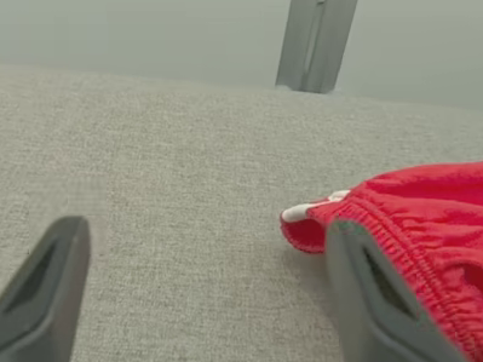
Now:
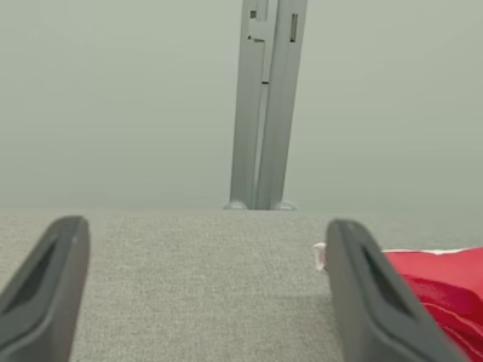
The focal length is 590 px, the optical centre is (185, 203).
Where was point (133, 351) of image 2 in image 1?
[171, 249]
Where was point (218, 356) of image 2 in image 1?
[278, 264]
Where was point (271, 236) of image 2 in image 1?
[338, 124]
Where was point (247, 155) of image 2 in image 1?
[302, 32]
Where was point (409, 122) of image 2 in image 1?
out of view
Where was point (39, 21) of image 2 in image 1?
out of view
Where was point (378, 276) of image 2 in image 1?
on the gripper
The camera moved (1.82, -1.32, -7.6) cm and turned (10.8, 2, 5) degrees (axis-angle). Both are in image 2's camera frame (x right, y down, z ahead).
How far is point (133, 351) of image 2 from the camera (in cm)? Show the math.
Match in image 1: (171, 249)
Lens distortion: small
Without the rotation = (171, 249) rotated by (-10.8, -2, -5) degrees = (159, 366)
Shift in x = 159 - 133 = 26 px
Pixels from centre = 159 - 185 = -26 px
Depth = (focal length * move right - pixels from centre * move ahead) / shift = (590 * 1.82 - (-26) * (-7.6)) / 26 = (1073.8 - 197.6) / 26 = 876.2 / 26 = 33.7 cm
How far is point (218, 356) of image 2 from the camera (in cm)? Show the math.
Match in image 1: (278, 264)
Lens distortion: small
Without the rotation = (278, 264) rotated by (-10.8, -2, -5) degrees = (270, 371)
Shift in x = 270 - 218 = 52 px
Pixels from centre = 270 - 185 = 85 px
Depth = (focal length * move right - pixels from centre * move ahead) / shift = (590 * 1.82 - 85 * (-7.6)) / 52 = (1073.8 - (-646)) / 52 = 1719.8 / 52 = 33.1 cm
